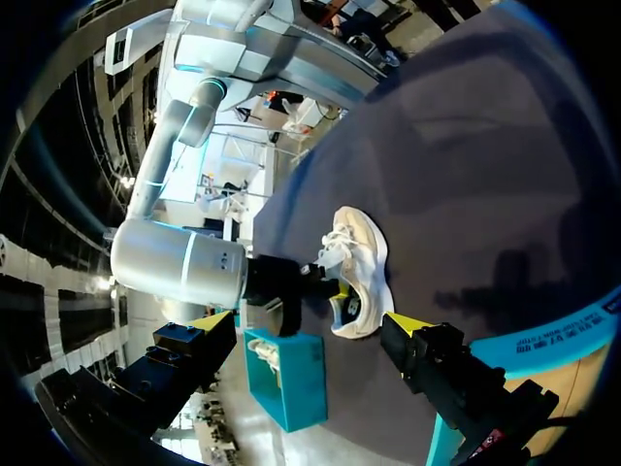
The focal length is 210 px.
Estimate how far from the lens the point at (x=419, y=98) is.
I'd say 0.334 metres.

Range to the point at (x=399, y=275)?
About 0.369 metres.

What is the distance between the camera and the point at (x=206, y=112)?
Around 0.483 metres.

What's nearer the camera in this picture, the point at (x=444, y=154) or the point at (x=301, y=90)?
The point at (x=444, y=154) is the nearer one.

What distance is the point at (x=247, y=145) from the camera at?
The point at (x=247, y=145) sits about 3.320 metres away.

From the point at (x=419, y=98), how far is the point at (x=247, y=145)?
Around 3.543 metres, point to point.

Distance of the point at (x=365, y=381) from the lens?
0.382 metres, roughly.

